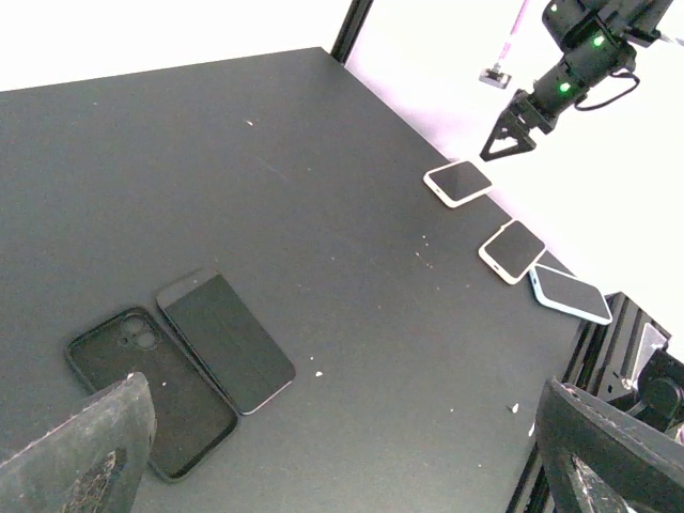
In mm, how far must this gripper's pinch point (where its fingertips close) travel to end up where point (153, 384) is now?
318

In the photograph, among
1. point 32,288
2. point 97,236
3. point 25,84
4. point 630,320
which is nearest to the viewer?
point 32,288

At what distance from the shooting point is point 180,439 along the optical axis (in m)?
0.34

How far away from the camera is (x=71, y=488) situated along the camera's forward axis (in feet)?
0.23

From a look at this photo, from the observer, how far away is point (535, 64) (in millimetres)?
691

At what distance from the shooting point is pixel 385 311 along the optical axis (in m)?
0.51

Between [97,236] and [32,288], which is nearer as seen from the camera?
[32,288]

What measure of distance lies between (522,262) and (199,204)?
493 millimetres

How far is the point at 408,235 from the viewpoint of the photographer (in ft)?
2.00

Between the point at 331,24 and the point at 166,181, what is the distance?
53.1cm

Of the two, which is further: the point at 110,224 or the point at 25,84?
the point at 25,84

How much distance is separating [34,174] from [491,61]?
0.70m

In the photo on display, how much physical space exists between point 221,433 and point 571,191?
0.69 m

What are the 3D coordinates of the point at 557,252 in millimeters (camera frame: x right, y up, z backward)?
(409, 12, -801)

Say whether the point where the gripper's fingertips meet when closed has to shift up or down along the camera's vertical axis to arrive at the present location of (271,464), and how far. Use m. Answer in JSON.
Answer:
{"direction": "down", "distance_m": 0.145}

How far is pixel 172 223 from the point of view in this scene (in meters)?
0.46

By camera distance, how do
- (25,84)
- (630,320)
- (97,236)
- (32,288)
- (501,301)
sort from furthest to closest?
(630,320)
(501,301)
(25,84)
(97,236)
(32,288)

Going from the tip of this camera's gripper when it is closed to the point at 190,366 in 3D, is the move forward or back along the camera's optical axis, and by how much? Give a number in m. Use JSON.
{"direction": "forward", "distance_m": 0.283}

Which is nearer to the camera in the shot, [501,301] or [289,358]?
[289,358]

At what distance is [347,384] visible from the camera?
0.44m

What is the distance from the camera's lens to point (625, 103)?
64.0 centimetres

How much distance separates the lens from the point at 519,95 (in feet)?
1.86

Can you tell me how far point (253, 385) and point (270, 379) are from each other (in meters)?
0.02

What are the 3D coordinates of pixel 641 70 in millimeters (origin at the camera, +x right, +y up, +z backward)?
(438, 278, -611)

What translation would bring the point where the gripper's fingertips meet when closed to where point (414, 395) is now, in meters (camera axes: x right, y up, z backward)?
(0.076, -0.117, -0.364)

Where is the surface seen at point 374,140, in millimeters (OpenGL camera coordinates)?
(53, 203, -719)

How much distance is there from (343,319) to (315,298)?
39 mm
